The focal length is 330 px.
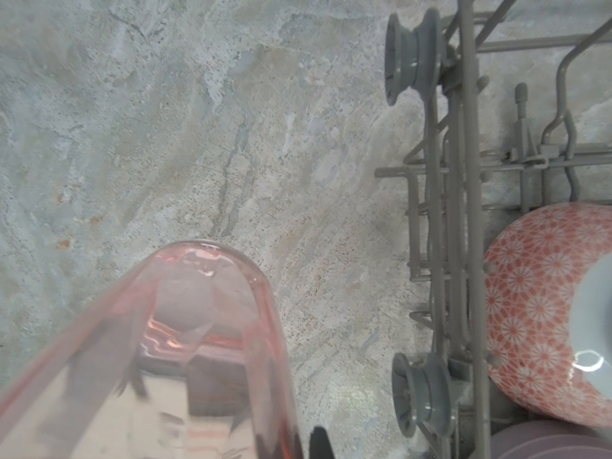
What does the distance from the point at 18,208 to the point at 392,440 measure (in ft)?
0.93

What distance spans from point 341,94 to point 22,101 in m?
0.21

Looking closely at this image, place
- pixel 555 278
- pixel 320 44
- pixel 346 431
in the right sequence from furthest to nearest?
pixel 320 44 > pixel 346 431 > pixel 555 278

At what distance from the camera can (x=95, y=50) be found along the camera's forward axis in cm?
22.0

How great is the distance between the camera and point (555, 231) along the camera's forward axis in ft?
0.55

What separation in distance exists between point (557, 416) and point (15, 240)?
0.34 metres

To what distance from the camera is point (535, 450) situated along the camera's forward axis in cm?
16.0

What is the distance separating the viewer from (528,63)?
0.700ft

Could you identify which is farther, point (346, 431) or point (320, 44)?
point (320, 44)

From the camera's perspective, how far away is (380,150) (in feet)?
0.69

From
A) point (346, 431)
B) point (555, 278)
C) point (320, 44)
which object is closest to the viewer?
point (555, 278)

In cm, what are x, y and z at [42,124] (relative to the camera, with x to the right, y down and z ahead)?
(-17.5, -6.5, 21.7)

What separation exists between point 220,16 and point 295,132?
85mm

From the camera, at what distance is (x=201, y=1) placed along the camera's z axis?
0.22 meters

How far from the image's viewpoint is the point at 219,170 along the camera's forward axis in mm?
213

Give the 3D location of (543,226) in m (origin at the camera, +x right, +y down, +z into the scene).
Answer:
(0.123, -0.001, 0.176)

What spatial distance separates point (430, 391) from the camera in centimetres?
11.8

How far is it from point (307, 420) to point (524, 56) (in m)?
0.25

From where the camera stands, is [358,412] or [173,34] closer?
[358,412]

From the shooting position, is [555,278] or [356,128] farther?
[356,128]

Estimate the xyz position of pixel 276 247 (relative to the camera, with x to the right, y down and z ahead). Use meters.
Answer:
(-0.019, 0.012, 0.208)

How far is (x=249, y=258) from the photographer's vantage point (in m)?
0.21

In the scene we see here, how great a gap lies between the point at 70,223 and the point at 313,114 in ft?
0.57
